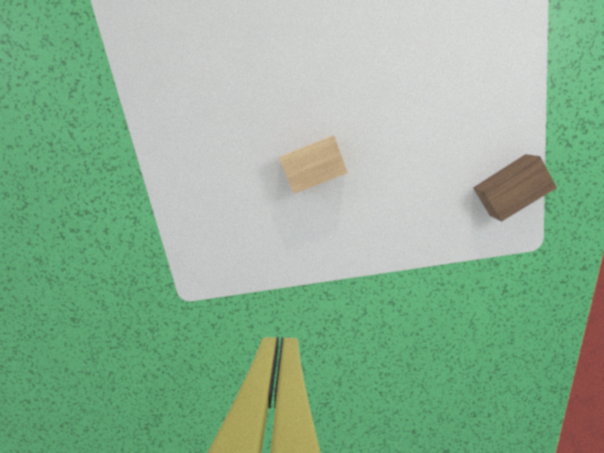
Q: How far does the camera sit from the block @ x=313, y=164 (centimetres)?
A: 34.4
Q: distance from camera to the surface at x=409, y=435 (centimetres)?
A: 47.1
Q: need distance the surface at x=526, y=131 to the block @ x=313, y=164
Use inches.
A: 8.7
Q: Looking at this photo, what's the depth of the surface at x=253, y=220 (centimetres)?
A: 39.1
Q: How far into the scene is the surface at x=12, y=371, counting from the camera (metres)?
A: 0.457
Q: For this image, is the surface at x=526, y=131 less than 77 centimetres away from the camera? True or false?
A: True.
